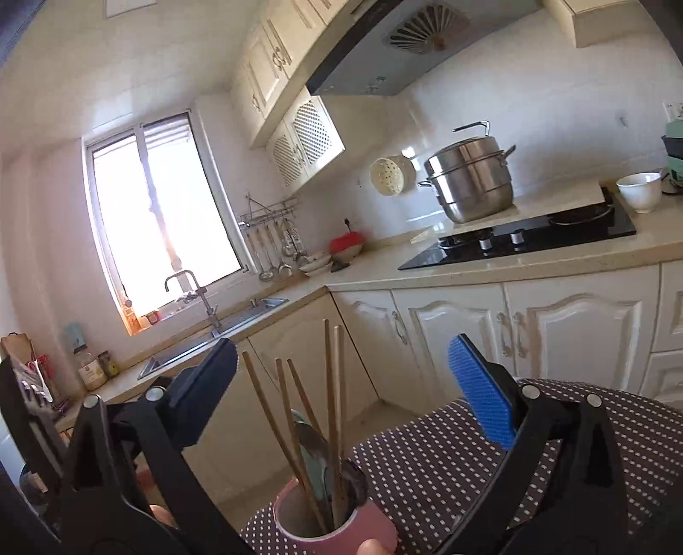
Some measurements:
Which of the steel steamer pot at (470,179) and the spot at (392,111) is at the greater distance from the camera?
The spot at (392,111).
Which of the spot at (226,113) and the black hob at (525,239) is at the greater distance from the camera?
The spot at (226,113).
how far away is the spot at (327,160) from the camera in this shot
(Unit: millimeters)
1276 mm.
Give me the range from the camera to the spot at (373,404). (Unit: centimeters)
129 cm.
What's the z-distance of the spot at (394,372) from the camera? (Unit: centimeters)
109 cm.
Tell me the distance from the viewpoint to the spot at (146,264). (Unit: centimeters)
131 cm.
